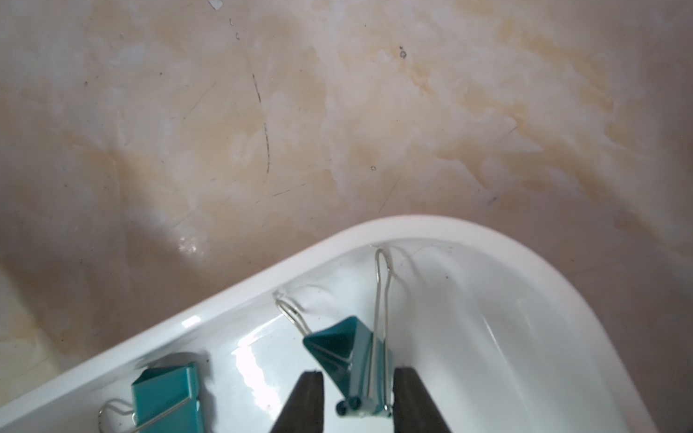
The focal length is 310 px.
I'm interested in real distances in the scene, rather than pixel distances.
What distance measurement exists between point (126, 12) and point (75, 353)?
6.90 inches

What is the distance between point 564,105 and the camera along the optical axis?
136 mm

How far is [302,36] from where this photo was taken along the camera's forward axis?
157 millimetres

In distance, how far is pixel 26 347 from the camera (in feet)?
0.586

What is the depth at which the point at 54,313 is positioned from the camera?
0.579 feet

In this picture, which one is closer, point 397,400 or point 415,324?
point 397,400

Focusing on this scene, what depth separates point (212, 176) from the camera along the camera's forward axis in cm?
16.3

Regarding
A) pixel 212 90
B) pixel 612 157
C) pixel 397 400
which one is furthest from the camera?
pixel 212 90

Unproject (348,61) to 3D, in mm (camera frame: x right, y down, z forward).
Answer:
(1, -70, 153)

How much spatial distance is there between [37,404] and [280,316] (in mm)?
83

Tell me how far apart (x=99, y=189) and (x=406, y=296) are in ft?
0.563

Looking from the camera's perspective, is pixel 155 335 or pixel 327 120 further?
pixel 327 120

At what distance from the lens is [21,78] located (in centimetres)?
18.4

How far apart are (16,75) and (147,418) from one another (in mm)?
193

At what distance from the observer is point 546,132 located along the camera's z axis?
13.7 cm

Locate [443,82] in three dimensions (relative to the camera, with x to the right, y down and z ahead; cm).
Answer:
(4.5, -5.8, 14.5)

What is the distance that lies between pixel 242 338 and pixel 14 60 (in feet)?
0.657

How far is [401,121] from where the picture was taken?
0.148m

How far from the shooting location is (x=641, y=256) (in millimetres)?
129

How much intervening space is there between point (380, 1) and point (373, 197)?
3.50 inches

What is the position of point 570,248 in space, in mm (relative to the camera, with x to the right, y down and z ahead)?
(98, 13, 134)

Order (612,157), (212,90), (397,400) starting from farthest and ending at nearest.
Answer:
(212,90) → (612,157) → (397,400)

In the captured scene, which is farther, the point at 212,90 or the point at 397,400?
the point at 212,90
